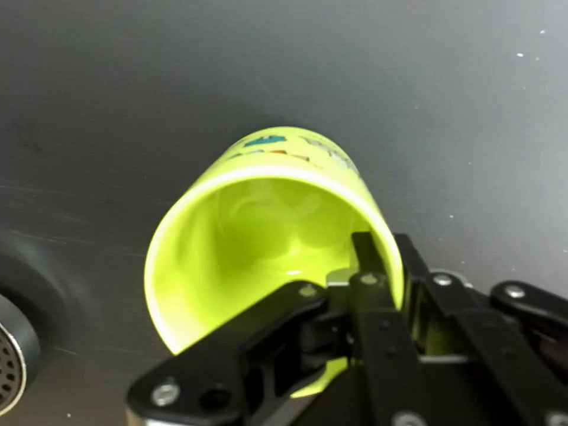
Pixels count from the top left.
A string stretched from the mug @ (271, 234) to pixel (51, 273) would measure 0.142 meters.
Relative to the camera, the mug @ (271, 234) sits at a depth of 0.234 meters.
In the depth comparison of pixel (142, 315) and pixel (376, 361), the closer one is pixel (376, 361).
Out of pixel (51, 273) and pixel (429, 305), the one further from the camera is pixel (51, 273).
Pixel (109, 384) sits 0.298 meters from the camera.
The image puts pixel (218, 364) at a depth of 0.093 meters.
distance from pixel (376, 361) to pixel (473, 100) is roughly 0.169 meters
